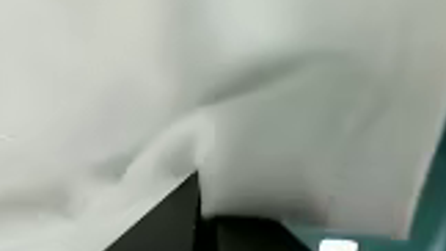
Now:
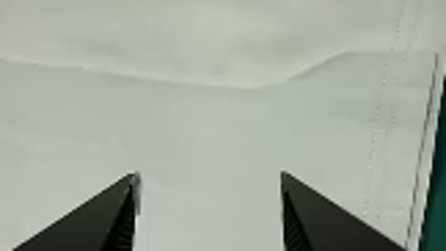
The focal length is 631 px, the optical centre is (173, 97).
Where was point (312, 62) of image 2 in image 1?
out of view
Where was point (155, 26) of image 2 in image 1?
out of view
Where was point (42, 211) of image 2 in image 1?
out of view
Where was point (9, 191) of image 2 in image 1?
out of view
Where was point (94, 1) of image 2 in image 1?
out of view
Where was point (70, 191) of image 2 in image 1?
out of view
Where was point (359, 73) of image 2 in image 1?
out of view
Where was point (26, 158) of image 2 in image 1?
out of view
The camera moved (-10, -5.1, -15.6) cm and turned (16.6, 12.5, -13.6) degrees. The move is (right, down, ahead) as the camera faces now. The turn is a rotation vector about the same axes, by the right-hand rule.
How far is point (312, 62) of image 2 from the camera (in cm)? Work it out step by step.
Same point in image 1: out of view, so can't triangulate
Depth: about 31.1 cm
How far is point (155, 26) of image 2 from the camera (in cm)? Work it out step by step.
Same point in image 1: out of view, so can't triangulate
Depth: about 32.8 cm
